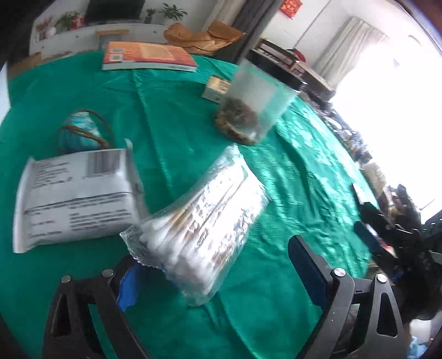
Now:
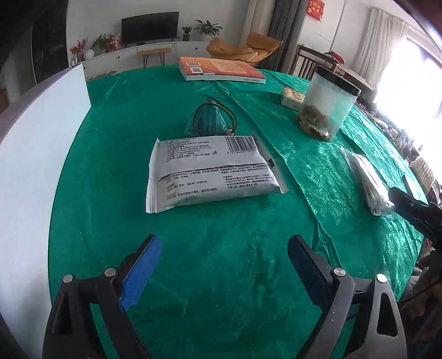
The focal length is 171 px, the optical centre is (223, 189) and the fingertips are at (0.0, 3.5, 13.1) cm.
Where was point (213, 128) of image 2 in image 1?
[80, 142]
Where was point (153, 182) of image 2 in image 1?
[20, 216]
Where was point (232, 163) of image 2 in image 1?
[83, 193]
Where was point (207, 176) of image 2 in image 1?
[56, 214]
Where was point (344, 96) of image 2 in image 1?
[283, 88]
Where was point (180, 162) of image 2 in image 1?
[39, 193]
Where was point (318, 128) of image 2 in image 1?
[239, 129]
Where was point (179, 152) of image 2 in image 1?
[40, 180]
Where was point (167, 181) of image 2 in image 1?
[28, 217]
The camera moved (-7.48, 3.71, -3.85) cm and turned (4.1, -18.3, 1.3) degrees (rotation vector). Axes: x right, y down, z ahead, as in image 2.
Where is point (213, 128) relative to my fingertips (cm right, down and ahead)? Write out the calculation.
Match in image 1: (80, 142)
Lens distortion: too large to triangulate
Depth by eye ≈ 17.8 cm
Right of the camera ≈ -1.1 cm
Down from the camera ≈ -6.7 cm
Offset = (right, down, depth) − fingertips = (-1.1, -6.7, 17.8) − (0.0, 3.5, 13.1) = (-1.1, -10.2, 4.7) cm
Is that point where the fingertips would close? no
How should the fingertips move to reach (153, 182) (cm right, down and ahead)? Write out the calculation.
Match in image 1: (20, 216)
Lens distortion: too large to triangulate
Depth by eye ≈ 13.9 cm
Right of the camera ≈ -6.1 cm
Down from the camera ≈ -0.6 cm
Offset = (right, down, depth) − fingertips = (-6.1, -0.6, 13.9) − (0.0, 3.5, 13.1) = (-6.1, -4.1, 0.8) cm
Is that point where the fingertips would close? no
